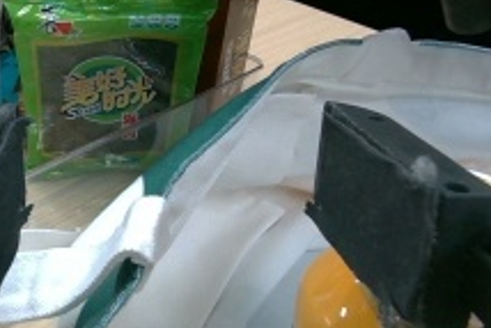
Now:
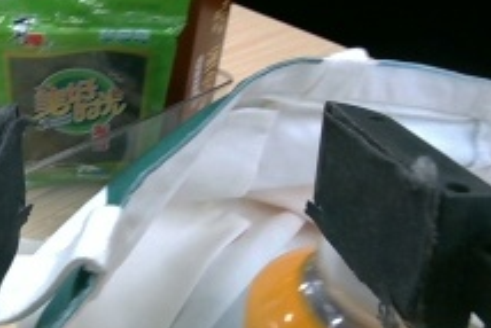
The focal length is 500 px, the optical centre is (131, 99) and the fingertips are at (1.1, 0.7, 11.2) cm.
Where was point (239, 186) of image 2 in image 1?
[274, 173]
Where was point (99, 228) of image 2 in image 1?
[143, 219]
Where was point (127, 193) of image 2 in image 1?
[170, 183]
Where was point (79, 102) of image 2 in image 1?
[107, 90]
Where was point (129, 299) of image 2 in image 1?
[167, 290]
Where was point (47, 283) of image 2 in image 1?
[90, 276]
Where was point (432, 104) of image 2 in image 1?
[477, 85]
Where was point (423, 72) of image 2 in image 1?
[466, 52]
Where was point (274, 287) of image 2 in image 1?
[326, 280]
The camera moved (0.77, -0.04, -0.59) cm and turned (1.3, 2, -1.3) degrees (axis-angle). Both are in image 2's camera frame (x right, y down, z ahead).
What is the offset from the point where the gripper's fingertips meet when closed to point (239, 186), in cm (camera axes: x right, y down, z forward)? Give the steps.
In image 1: (274, 173)
Lens distortion: small
With the camera's turn undone = (274, 173) rotated by (-1.3, -2, 1.3) degrees = (254, 187)
Parallax in x = 254 - 239 = 15 px
Pixels from centre = 254 - 131 = 123 px
Depth = (focal length * move right - pixels from centre * move ahead) / parallax = (500 * 0.77 - 123 * (-0.59)) / 15 = (385 - (-72.57)) / 15 = 457.57 / 15 = 30.5 cm
Right of the camera = (x - centre x) * depth / focal length = (239 - 131) * 30.5 / 500 = 6.6 cm
Down from the camera = (y - centre y) * depth / focal length = (186 - 99) * 30.5 / 500 = 5.3 cm
From the fingertips = (right, down, depth) - fingertips = (6.6, 5.3, 30.5) - (1.1, 0.7, 11.2) = (5.5, 4.6, 19.3) cm
Between the fingers? no
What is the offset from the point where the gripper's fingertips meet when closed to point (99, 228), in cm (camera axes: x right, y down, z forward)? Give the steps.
In image 1: (143, 219)
Lens distortion: small
With the camera's turn undone = (143, 219) rotated by (-1.3, -2, 1.3) degrees = (123, 231)
Parallax in x = 123 - 99 = 24 px
Pixels from centre = 123 - 131 = -8 px
Depth = (focal length * move right - pixels from centre * move ahead) / parallax = (500 * 0.77 - (-8) * (-0.59)) / 24 = (385 - 4.72) / 24 = 380.28 / 24 = 15.8 cm
Right of the camera = (x - centre x) * depth / focal length = (99 - 131) * 15.8 / 500 = -1.0 cm
Down from the camera = (y - centre y) * depth / focal length = (228 - 99) * 15.8 / 500 = 4.1 cm
From the fingertips = (right, down, depth) - fingertips = (-1.0, 4.1, 15.8) - (1.1, 0.7, 11.2) = (-2.1, 3.4, 4.6) cm
Between the fingers? no
